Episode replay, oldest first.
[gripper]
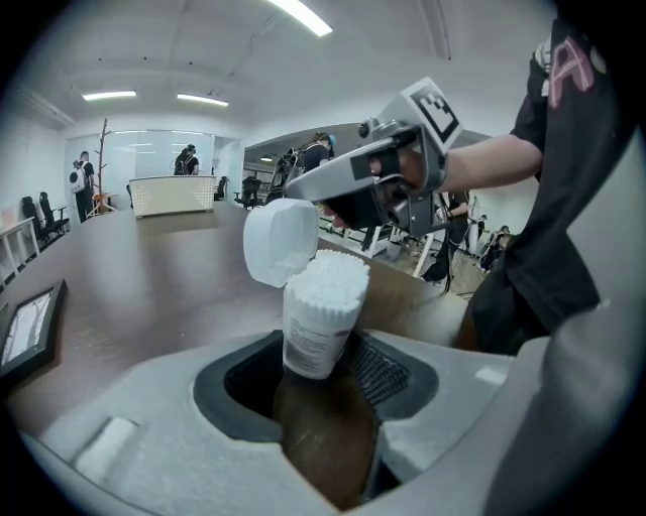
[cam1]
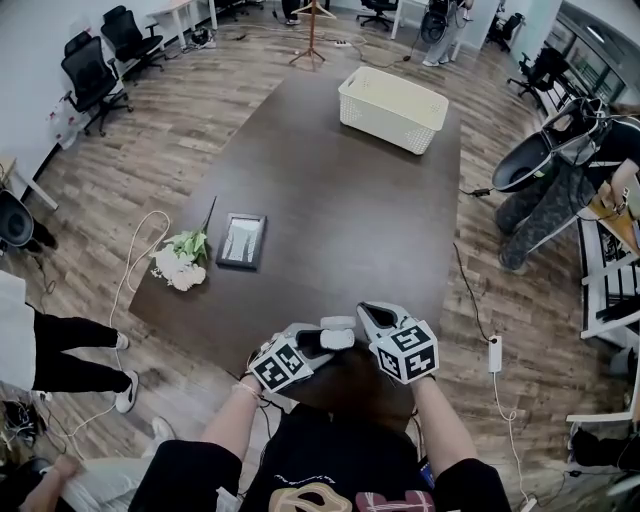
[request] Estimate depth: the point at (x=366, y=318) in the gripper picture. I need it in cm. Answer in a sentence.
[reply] The depth of the point at (x=366, y=318) in the gripper picture is 15.8 centimeters.
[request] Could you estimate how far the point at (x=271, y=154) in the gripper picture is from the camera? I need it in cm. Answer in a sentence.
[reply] The estimated depth of the point at (x=271, y=154) in the gripper picture from the camera is 411.8 centimeters.
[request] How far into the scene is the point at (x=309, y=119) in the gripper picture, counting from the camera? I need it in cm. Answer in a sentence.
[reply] The camera sees the point at (x=309, y=119) in the gripper picture at a depth of 263.4 centimeters.
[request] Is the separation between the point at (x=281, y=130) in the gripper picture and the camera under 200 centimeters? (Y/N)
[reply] N
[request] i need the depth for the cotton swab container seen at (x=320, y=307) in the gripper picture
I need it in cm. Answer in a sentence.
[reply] The camera's distance to the cotton swab container seen at (x=320, y=307) in the gripper picture comes out to 7.8 centimeters.
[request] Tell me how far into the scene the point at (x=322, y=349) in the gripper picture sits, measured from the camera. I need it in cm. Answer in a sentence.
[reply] Looking through the camera, the point at (x=322, y=349) in the gripper picture is about 9.1 centimeters away.
